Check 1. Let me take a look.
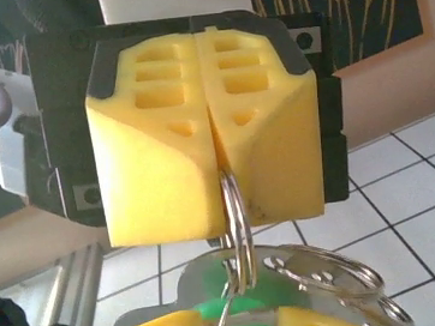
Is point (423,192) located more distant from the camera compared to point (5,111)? yes
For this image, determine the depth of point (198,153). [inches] 3 in
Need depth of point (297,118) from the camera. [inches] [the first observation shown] 4 in
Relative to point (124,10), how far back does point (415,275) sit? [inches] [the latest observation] 13 in
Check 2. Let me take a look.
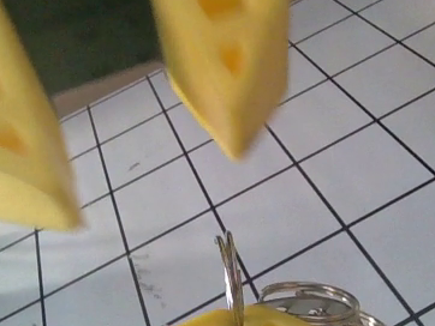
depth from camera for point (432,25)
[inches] 23 in
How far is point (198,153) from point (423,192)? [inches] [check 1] 23 in
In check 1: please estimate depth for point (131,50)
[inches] 5 in
